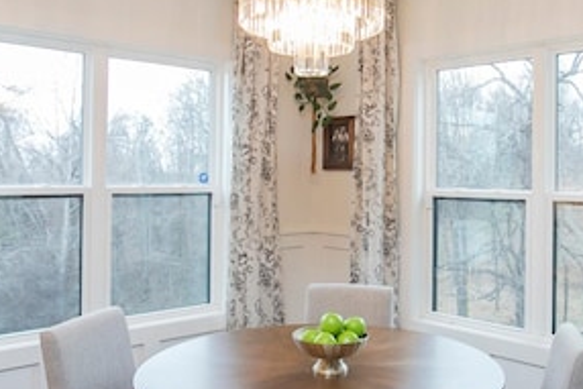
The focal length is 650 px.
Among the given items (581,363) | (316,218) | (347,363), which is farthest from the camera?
(316,218)

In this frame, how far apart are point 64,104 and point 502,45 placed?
7.38ft

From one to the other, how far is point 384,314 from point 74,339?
1.30m

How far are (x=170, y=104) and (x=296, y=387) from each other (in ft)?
7.24

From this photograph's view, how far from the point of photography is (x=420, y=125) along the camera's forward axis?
3.64 metres

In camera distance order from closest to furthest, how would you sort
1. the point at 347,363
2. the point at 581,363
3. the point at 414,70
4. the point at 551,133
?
the point at 581,363 < the point at 347,363 < the point at 551,133 < the point at 414,70

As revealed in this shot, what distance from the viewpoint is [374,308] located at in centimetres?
293

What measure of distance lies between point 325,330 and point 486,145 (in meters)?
1.72

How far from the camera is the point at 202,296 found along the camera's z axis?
3915mm

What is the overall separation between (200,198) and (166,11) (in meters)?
1.08

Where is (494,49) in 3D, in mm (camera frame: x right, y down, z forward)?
(1063, -757, 3238)

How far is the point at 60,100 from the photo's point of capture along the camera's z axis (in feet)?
11.2

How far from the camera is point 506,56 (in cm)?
323

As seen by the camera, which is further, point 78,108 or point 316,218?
point 316,218

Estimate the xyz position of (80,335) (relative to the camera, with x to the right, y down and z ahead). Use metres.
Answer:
(-0.71, 0.48, 2.36)

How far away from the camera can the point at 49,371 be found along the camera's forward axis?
222 centimetres

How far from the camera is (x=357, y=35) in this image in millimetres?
2270

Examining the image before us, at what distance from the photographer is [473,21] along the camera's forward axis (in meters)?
3.31

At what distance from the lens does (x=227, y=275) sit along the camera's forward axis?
12.6ft

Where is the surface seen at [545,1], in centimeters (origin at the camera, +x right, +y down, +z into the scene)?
(124, -95, 298)

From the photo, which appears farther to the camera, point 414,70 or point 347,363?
point 414,70

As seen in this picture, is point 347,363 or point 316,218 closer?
point 347,363

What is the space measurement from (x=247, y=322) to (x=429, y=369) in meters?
1.85
